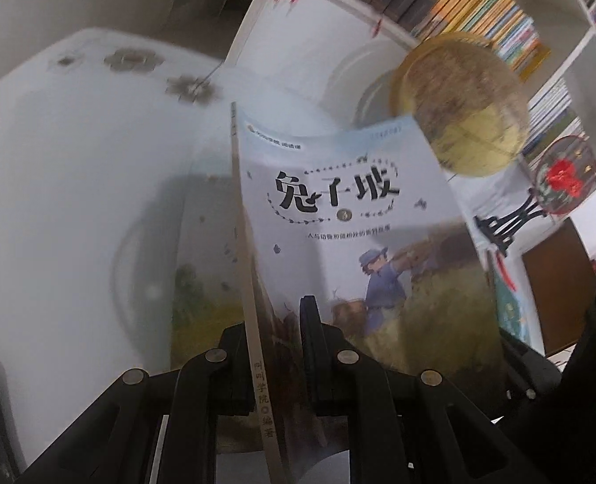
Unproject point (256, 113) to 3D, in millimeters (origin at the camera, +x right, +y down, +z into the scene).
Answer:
(-51, -163, 315)

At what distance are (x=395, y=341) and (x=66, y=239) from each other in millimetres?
221

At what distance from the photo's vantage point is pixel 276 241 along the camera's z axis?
0.492ft

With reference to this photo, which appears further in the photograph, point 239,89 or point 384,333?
point 239,89

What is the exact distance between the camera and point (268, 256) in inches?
5.58

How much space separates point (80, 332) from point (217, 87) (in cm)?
32.4

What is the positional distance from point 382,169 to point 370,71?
0.277 metres

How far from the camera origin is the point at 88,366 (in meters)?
0.111

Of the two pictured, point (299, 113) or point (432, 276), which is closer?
point (432, 276)

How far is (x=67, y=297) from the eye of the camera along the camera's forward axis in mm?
122

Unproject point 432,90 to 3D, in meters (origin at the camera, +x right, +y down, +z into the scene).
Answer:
(0.154, -0.169, 0.245)

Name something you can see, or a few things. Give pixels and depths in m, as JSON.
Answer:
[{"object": "black stand", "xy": [509, 227], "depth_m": 0.513}]

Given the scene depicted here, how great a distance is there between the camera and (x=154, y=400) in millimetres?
62

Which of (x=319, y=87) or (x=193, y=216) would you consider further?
(x=319, y=87)

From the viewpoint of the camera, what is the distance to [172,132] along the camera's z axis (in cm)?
23.2

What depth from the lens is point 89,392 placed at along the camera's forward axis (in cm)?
10.3

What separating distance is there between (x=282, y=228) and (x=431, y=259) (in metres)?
0.093

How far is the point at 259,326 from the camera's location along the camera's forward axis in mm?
89
